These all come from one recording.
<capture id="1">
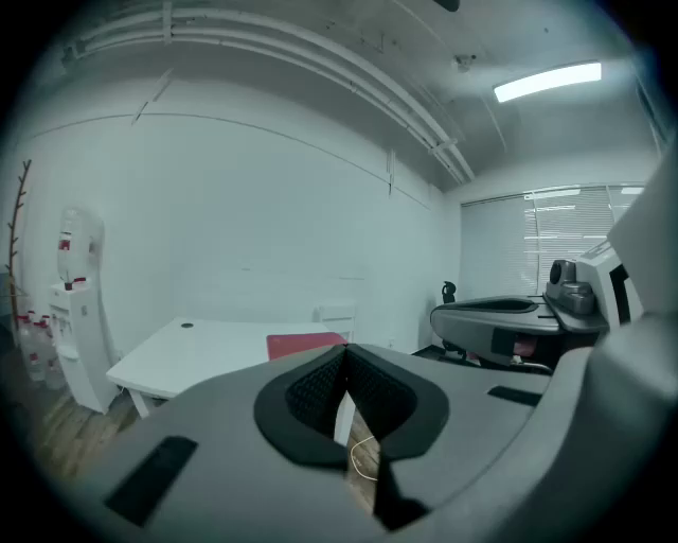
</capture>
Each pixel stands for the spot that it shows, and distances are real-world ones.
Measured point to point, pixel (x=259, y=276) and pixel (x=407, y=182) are 182.9cm apart.
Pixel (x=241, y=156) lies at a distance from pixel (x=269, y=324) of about 107.7cm.
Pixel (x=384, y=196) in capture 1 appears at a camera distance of 150.9cm.
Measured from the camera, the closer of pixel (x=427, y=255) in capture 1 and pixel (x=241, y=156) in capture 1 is pixel (x=241, y=156) in capture 1.
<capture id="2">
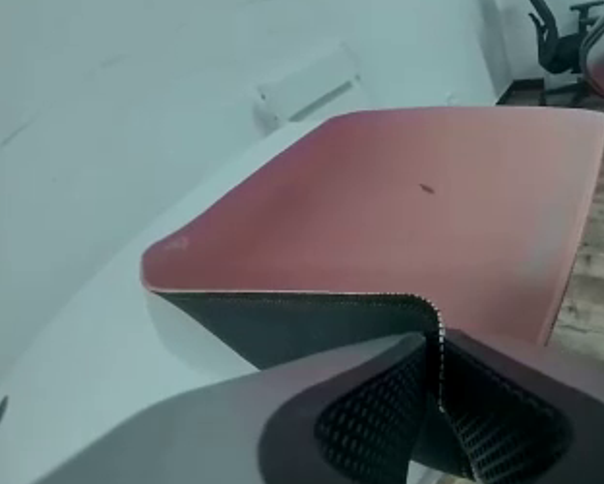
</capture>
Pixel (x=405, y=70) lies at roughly 99.4cm from the camera.
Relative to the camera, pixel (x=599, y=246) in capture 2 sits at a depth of 64.5cm.
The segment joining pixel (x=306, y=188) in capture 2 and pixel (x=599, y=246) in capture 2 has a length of 101.3cm.
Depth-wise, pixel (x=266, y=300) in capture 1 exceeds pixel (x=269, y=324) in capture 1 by 22.6cm.
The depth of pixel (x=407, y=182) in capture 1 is 167.1cm.
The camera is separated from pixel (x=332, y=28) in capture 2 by 79.3cm.
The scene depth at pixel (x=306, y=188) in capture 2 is 33.3cm.
